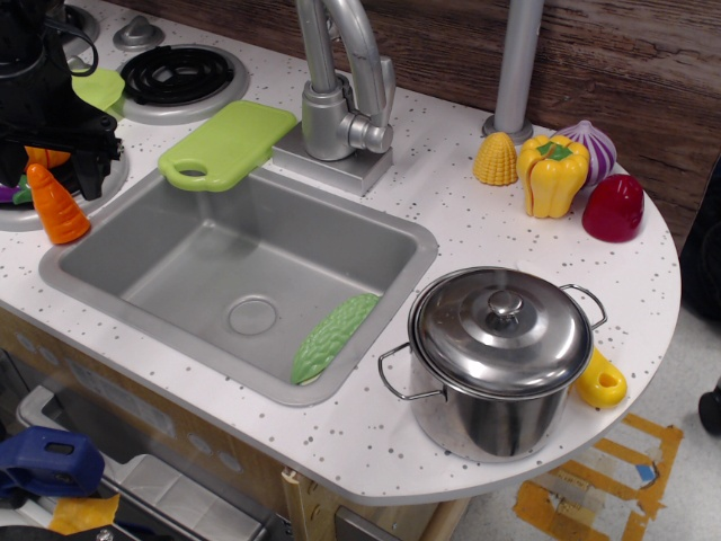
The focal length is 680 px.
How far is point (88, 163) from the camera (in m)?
0.424
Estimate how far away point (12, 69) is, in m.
0.364
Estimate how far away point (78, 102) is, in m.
0.415
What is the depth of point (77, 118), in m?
0.409
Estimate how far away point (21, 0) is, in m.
0.338
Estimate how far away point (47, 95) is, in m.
0.399
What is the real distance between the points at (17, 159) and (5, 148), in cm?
1.6
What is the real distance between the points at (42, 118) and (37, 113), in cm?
0.5
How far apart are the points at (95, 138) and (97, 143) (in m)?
0.004
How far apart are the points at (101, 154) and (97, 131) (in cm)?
2.3
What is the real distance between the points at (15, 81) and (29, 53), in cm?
1.8
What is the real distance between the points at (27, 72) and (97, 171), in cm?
7.8
